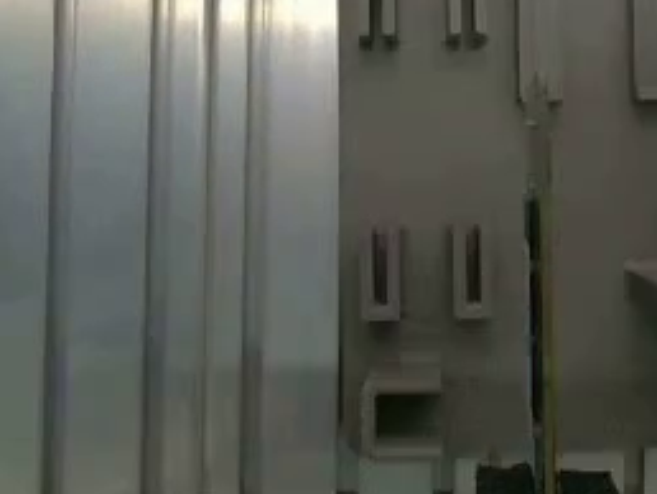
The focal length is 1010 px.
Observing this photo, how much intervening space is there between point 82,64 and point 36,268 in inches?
3.35

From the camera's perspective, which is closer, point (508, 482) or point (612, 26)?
point (508, 482)

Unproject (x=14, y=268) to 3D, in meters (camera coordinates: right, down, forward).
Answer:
(-0.126, 0.007, 0.436)

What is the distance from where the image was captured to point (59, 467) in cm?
44.1

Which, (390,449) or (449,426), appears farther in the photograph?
(449,426)

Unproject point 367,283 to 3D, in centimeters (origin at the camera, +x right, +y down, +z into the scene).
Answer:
(1.6, 1.4, 39.4)

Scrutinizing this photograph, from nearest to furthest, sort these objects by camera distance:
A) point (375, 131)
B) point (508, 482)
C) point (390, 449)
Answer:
1. point (508, 482)
2. point (390, 449)
3. point (375, 131)

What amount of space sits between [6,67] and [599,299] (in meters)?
0.262

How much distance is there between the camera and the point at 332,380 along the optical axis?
42.8cm

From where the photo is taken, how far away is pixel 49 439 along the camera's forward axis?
44.0 centimetres

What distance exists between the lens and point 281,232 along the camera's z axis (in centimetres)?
42.6

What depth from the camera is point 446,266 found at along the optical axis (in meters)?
0.412

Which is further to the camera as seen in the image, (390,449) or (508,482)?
(390,449)

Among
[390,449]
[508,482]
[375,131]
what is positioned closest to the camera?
[508,482]

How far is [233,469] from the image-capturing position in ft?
1.426

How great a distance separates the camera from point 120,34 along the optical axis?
0.426 metres

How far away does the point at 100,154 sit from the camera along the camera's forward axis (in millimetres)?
430

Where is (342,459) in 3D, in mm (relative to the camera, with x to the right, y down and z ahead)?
(7, 86, 430)

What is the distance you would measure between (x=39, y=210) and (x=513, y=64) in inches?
7.97

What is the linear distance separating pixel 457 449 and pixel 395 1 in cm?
18.3

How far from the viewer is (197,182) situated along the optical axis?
1.402 ft

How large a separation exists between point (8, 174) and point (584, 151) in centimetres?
23.6

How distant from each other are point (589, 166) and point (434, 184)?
64mm
